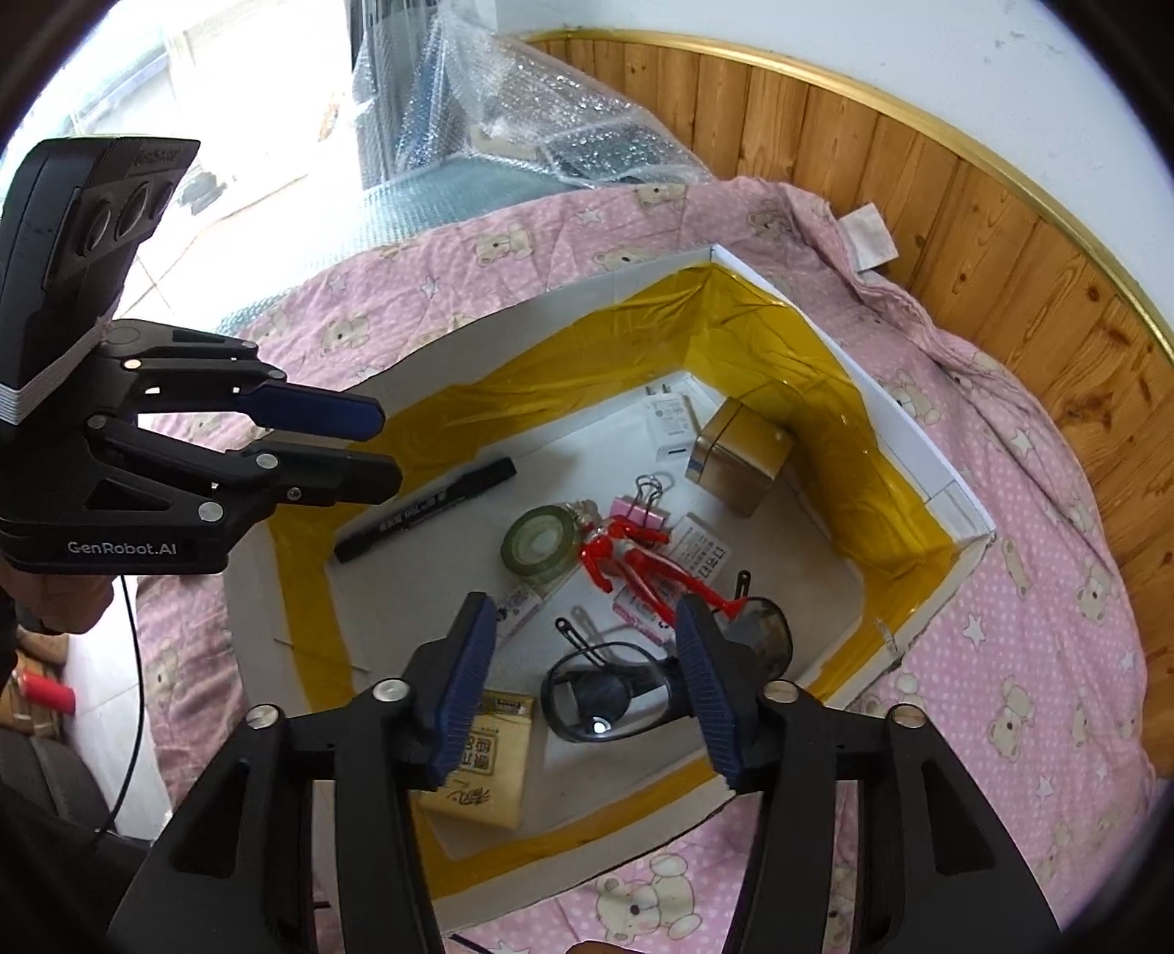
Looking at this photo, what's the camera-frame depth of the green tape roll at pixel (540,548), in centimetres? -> Its depth is about 27.1 cm.
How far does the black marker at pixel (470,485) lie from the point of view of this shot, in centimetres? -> It's about 28.6 cm away.
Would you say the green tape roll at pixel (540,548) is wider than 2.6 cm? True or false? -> true
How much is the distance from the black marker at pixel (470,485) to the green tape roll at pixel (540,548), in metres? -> Close to 0.062 m.
